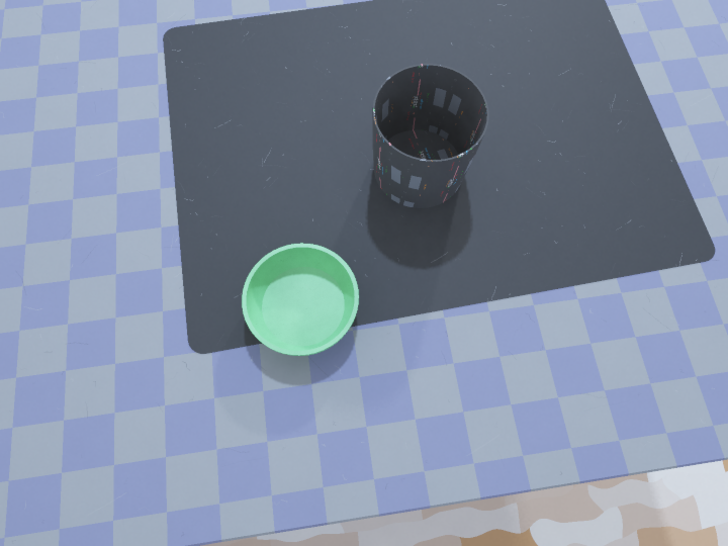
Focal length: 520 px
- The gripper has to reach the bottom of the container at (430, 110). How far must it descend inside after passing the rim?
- approx. 9 centimetres
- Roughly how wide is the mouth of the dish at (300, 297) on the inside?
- approx. 10 centimetres
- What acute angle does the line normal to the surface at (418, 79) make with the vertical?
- approx. 89°
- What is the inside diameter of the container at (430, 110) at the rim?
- approx. 10 centimetres
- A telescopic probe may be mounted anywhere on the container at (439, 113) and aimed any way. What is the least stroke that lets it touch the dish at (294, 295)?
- approx. 9 centimetres
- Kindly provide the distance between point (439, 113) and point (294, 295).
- approx. 24 centimetres
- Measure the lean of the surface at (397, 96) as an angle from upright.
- approx. 2°
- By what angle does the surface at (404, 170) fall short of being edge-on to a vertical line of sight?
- approx. 2°
